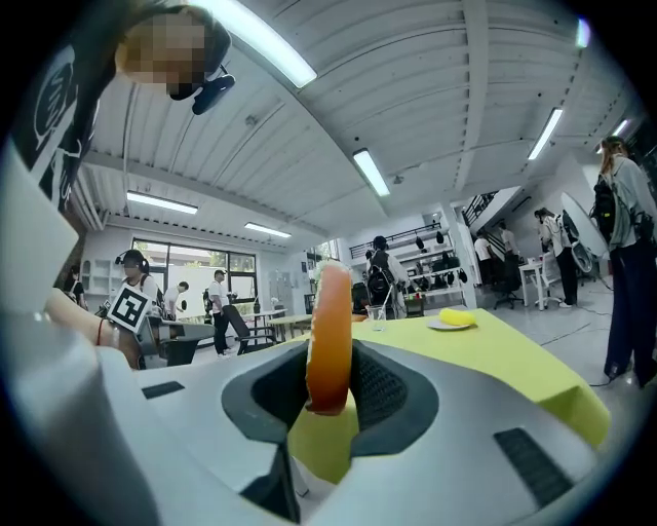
<question>How far is the surface at column 421, row 350 from me, looking through this camera (metres)?</question>
<answer>0.33</answer>
<question>How much more depth does the surface at column 211, row 251 have than the surface at column 461, row 171 (metres)?</question>
<answer>1.43</answer>
<question>i need the depth for the surface at column 375, row 127
Use metres.</question>
<answer>1.57</answer>
<question>Tell me how much more distant the surface at column 203, row 276 is than the surface at column 247, row 213. Use metres.</question>
<answer>0.54</answer>
<question>Depth to the surface at column 458, row 213, please. Use metres.</question>
<answer>6.10</answer>
